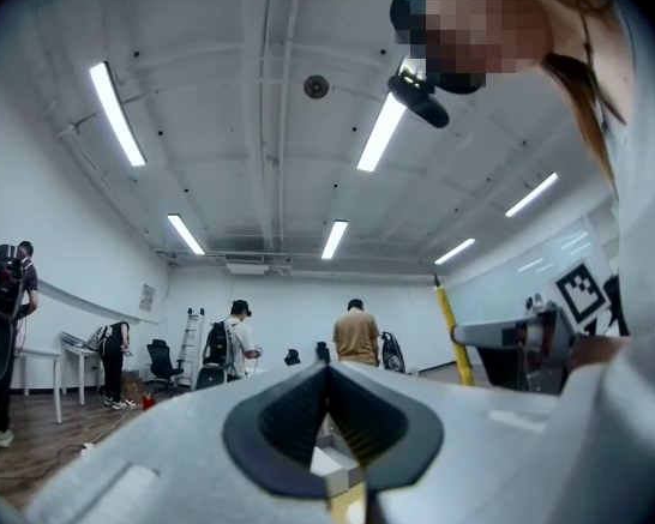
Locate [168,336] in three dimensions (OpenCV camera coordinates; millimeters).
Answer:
(-3298, 1518, 2800)

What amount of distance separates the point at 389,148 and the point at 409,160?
416mm

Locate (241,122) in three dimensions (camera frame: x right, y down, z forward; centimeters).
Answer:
(-93.1, -158.0, 163.7)

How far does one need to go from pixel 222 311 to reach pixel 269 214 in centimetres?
225.0

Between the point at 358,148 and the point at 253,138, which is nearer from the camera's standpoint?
the point at 253,138

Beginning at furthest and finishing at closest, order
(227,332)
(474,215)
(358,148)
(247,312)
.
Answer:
(474,215)
(358,148)
(247,312)
(227,332)

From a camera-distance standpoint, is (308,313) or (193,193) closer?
(193,193)

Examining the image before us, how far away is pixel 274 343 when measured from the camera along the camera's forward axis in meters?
3.34

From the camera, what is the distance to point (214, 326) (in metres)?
1.36

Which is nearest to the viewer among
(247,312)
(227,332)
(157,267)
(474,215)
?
(227,332)

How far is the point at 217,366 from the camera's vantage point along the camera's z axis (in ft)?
3.97

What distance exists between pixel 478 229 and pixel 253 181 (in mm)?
5265

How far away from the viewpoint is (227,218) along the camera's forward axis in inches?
116.47

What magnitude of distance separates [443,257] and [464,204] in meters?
1.29

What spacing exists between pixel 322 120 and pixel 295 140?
1.346 ft

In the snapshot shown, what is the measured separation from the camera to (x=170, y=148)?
1.61 metres

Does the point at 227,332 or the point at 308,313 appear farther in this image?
the point at 308,313

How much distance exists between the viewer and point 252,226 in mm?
3274

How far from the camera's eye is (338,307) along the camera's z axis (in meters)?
3.98

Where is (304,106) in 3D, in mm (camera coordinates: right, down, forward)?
(-232, -1719, 1647)

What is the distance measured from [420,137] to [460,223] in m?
2.42

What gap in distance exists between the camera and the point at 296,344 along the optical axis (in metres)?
3.44

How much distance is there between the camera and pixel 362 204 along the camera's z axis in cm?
325.5
